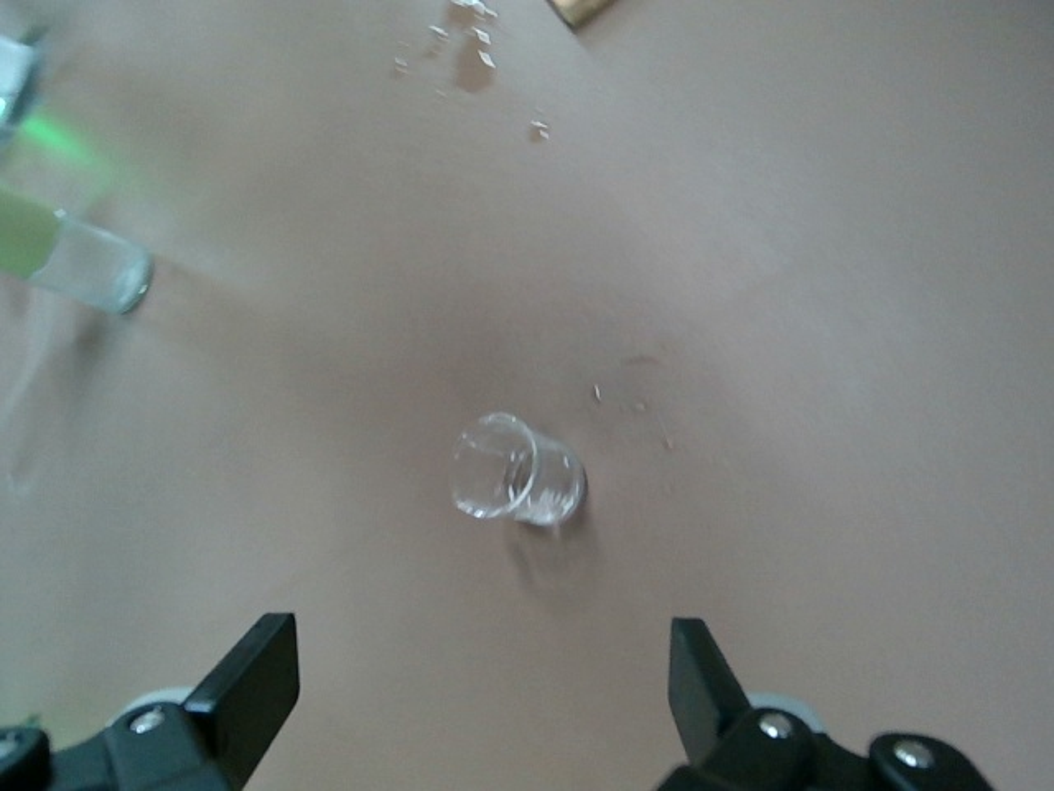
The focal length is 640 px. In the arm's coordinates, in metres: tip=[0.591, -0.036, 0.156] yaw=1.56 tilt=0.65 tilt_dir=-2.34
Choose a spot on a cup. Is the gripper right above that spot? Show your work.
Cup: at (539, 482)
Where the gripper would land: (670, 614)
Offset right in the picture ~ -0.050 m
Offset up in the picture ~ 0.062 m
Picture right, in the arm's axes = (cos(yaw), sin(yaw)) = (cos(1.56), sin(1.56)) = (0.011, 1.000)
Picture up, in the arm's axes = (-sin(yaw), cos(yaw)) = (-1.000, 0.011)
Move = offset right * picture right + offset up * picture up = -0.050 * (0.011, 1.000) + 0.062 * (-1.000, 0.011) = (-0.063, -0.049) m
Target = tip + move = (0.591, -0.036) + (-0.063, -0.049) = (0.528, -0.085) m
Distance to move = sqrt((-0.063)**2 + (-0.049)**2) = 0.080 m
Lined up (within 0.02 m)? 0.080 >= 0.02, so no
